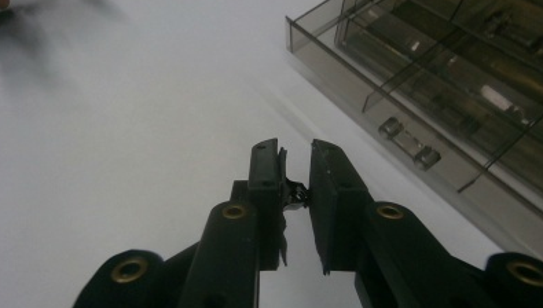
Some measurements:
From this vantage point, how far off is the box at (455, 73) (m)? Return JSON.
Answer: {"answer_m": 0.198}
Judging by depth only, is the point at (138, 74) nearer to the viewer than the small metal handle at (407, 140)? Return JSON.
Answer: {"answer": false}
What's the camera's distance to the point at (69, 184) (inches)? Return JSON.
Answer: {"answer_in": 8.5}
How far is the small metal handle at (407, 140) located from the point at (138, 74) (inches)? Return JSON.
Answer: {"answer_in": 9.0}
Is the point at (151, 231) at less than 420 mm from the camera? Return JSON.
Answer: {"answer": true}
